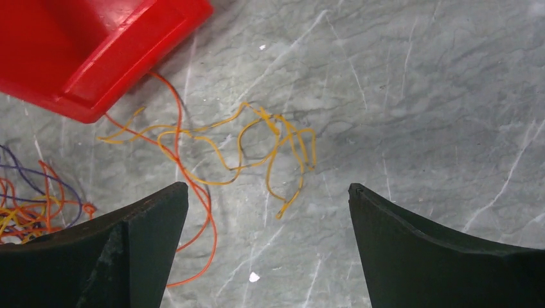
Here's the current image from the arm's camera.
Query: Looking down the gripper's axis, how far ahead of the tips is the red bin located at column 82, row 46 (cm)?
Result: Estimated 11.3cm.
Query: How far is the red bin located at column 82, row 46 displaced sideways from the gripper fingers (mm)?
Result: Something like 142mm to the left.
